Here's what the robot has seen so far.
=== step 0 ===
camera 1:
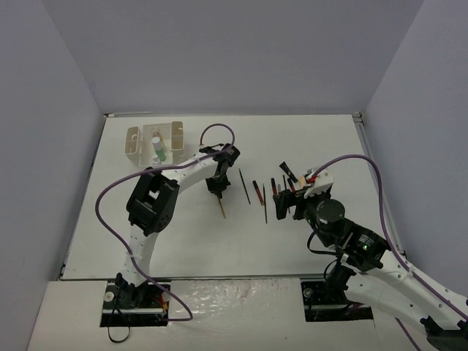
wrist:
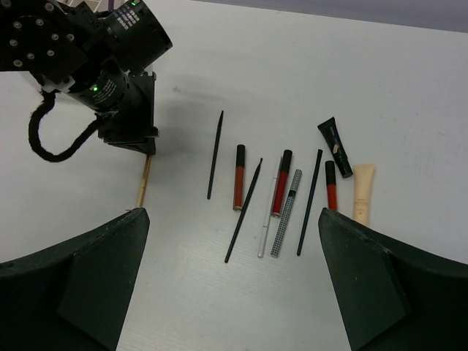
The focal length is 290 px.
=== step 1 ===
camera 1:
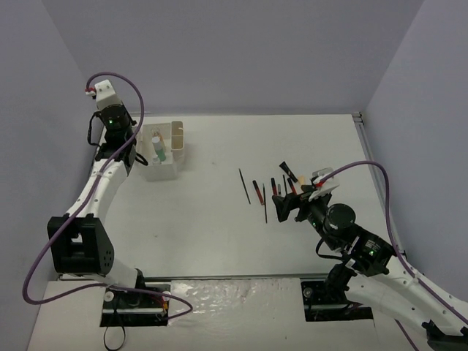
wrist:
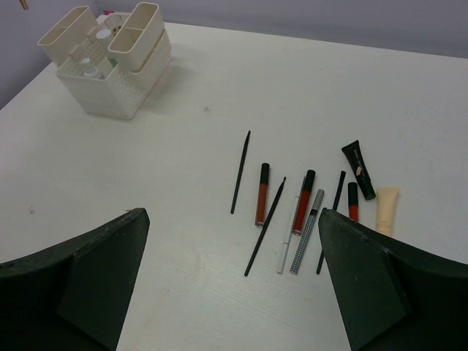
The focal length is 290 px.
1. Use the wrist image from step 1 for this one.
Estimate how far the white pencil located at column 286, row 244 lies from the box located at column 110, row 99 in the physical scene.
41 cm.
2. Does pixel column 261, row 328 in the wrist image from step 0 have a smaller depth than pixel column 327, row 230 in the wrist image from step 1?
No.
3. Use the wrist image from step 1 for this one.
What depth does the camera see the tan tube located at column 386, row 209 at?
39 cm.
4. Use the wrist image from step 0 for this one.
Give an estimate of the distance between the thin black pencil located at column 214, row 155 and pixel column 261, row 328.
24 cm.
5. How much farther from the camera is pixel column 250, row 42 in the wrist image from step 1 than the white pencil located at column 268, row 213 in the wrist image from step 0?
26 cm.
